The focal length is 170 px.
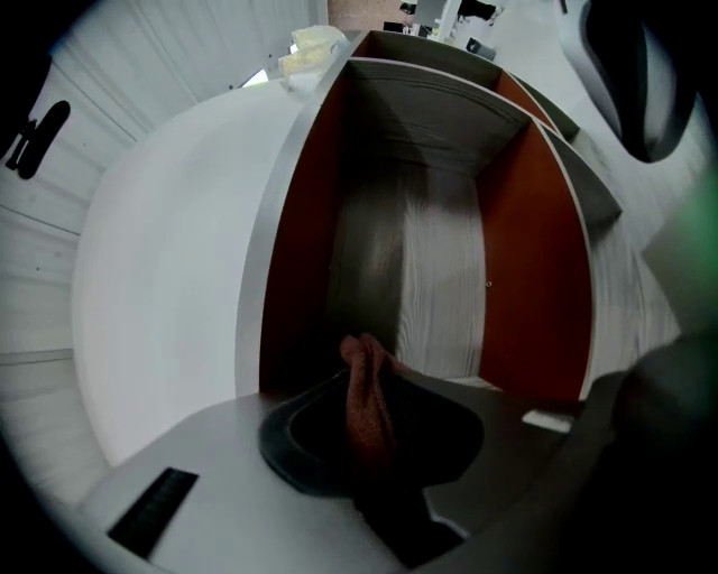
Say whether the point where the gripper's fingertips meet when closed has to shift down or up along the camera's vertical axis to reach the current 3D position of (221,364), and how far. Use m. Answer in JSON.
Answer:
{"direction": "down", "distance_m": 0.053}

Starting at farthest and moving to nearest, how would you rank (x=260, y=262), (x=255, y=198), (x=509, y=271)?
(x=255, y=198) > (x=509, y=271) > (x=260, y=262)

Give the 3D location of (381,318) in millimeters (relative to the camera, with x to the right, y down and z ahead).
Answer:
(23, 39, 192)

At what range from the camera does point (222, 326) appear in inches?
7.13

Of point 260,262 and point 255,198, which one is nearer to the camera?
point 260,262

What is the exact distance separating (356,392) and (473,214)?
26.6 centimetres

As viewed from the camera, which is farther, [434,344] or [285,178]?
[434,344]

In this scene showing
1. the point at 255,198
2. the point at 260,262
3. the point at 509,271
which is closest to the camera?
the point at 260,262

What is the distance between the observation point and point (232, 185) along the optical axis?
0.20 metres

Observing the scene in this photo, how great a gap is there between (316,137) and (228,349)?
24.5 cm

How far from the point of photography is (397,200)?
21.0 centimetres

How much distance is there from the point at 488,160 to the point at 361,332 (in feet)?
0.98

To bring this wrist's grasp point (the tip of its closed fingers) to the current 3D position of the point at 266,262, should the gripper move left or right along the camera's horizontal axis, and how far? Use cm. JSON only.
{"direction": "left", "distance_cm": 4.4}

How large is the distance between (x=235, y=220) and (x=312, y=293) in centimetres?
18.4

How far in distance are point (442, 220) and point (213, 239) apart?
32.4cm

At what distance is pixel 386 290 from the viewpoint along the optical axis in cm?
19.6

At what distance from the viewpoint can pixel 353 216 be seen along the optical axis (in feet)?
0.67

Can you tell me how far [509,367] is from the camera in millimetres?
136

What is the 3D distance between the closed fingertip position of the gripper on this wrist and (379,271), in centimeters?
11.3

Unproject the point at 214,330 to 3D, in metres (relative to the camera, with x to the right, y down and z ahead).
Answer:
(-0.195, 0.060, 0.180)

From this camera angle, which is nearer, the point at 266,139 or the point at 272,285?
the point at 272,285

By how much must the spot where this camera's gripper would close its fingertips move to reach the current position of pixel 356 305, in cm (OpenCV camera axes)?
(-1.4, -3.0, 8.3)

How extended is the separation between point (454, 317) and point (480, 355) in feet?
0.22

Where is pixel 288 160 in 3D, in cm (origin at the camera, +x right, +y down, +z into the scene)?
(-3.4, -5.8, 6.5)

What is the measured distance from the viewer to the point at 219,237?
19.5 cm

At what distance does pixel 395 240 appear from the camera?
203 mm

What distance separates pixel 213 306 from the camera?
183mm
